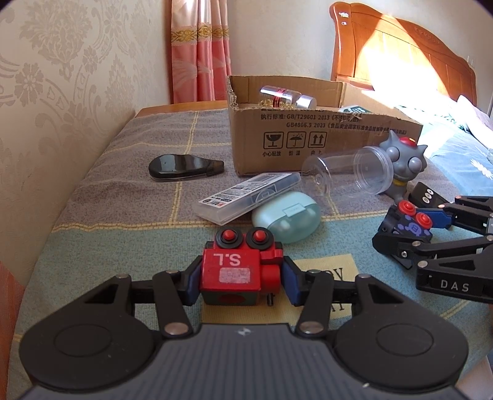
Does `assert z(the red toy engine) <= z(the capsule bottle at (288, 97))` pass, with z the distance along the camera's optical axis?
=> yes
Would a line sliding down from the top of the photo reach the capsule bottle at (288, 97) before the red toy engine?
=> yes
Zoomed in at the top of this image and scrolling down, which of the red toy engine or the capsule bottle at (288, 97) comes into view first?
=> the capsule bottle
